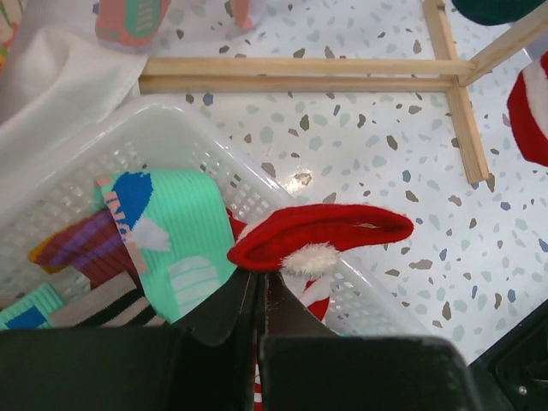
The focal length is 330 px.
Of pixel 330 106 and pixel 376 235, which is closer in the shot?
pixel 376 235

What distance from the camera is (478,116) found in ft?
1.496

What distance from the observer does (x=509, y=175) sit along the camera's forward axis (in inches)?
17.57

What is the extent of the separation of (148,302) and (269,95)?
260 millimetres

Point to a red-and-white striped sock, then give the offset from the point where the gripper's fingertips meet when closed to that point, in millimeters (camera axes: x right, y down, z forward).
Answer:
(325, 233), offset (25, -15, -25)

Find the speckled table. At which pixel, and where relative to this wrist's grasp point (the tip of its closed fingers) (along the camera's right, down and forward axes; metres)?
(385,163), offset (0.138, -0.080, 0.260)

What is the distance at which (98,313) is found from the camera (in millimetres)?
270

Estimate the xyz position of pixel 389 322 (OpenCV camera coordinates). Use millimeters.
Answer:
(90, 93, 272)

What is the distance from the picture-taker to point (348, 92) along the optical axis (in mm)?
419

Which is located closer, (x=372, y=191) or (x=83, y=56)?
(x=83, y=56)

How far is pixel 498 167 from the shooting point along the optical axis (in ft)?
1.461

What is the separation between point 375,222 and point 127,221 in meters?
0.196

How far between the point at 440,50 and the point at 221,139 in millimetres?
367

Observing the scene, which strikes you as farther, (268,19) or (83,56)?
(268,19)

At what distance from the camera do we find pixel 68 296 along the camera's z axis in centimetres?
28.5

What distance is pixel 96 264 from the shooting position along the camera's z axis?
275 millimetres

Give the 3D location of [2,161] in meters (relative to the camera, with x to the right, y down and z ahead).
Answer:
(-0.218, -0.037, 0.259)

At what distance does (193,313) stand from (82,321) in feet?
0.778

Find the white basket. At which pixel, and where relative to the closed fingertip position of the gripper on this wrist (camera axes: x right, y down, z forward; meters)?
(154, 137), offset (-0.092, -0.081, 0.117)

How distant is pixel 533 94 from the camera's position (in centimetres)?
22.1
